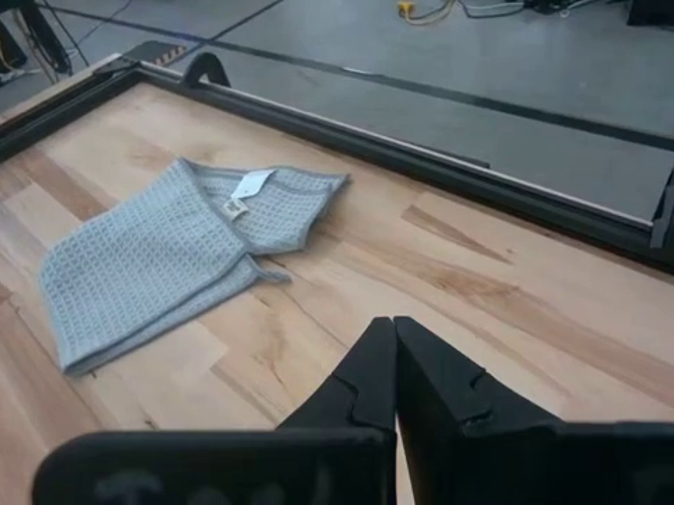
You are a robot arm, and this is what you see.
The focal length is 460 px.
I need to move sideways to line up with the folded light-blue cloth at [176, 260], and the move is 162 millimetres left.
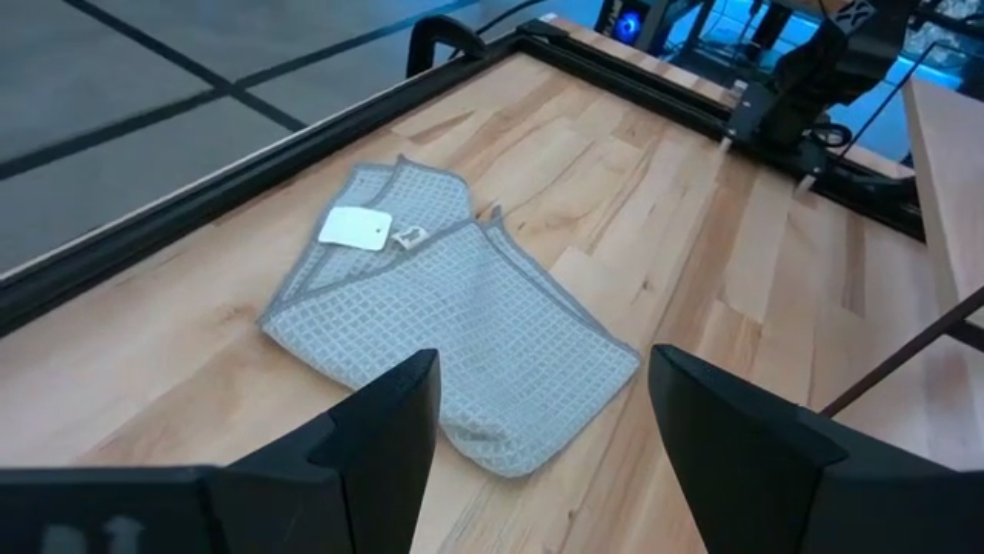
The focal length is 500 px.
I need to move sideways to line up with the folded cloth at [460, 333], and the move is 34 millimetres left.
